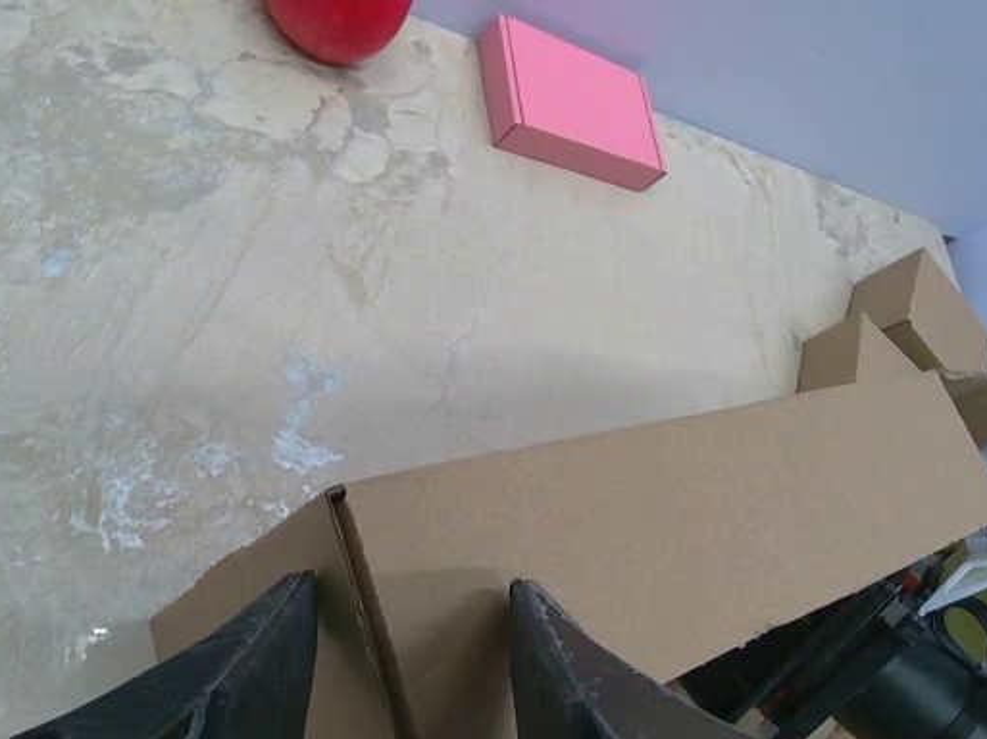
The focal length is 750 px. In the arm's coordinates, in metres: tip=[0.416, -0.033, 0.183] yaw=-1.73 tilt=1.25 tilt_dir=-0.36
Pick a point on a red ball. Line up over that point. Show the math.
Red ball: pixel (331, 29)
Spot straight below the gripper: (411, 591)
Gap right in the image ≈ 0.021 m, ignoring height (the point only appears left of the landing spot because of the viewpoint)
Gap up in the image ≈ 0.306 m
Image right, in the arm's axes = (cos(yaw), sin(yaw)) = (cos(-1.73), sin(-1.73)) = (-0.159, -0.987)
Image up, in the arm's axes = (-sin(yaw), cos(yaw)) = (0.987, -0.159)
Move = gap right × image right + gap up × image up = 0.021 × (-0.159, -0.987) + 0.306 × (0.987, -0.159) = (0.299, -0.069) m
New position = tip + move = (0.416, -0.033) + (0.299, -0.069) = (0.715, -0.102) m
Length of the move = √(0.299² + (-0.069)²) = 0.307 m
Lined up before the move (within 0.02 m)? 0.307 ≥ 0.02, so no
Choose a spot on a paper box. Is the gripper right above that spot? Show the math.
Paper box: pixel (570, 110)
Spot straight below the gripper: (411, 591)
Gap right in the image ≈ 0.183 m
Gap up in the image ≈ 0.345 m
Image right, in the arm's axes = (cos(yaw), sin(yaw)) = (cos(-1.73), sin(-1.73)) = (-0.159, -0.987)
Image up, in the arm's axes = (-sin(yaw), cos(yaw)) = (0.987, -0.159)
Move = gap right × image right + gap up × image up = 0.183 × (-0.159, -0.987) + 0.345 × (0.987, -0.159) = (0.311, -0.235) m
New position = tip + move = (0.416, -0.033) + (0.311, -0.235) = (0.727, -0.268) m
Length of the move = √(0.311² + (-0.235)²) = 0.390 m
Lined up (within 0.02 m)? 0.390 ≥ 0.02, so no
